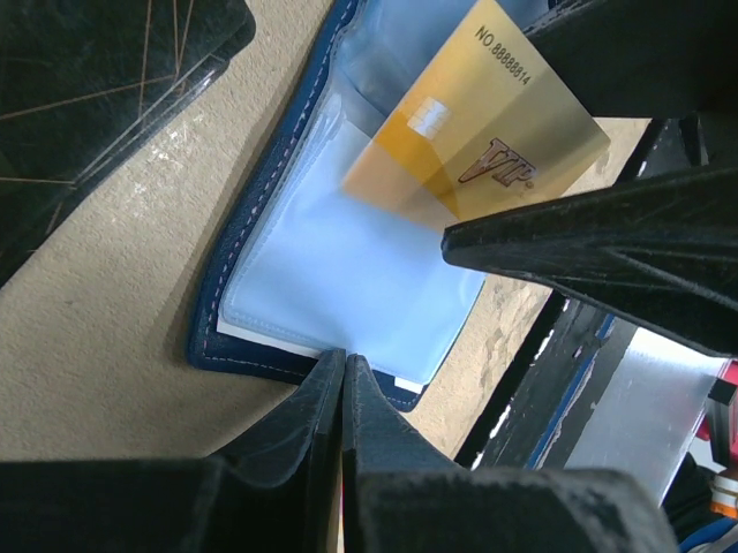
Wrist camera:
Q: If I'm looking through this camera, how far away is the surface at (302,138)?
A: ~11.8 cm
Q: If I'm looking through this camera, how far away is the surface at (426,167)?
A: ~13.4 cm
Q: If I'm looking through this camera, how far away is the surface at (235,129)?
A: ~11.1 cm
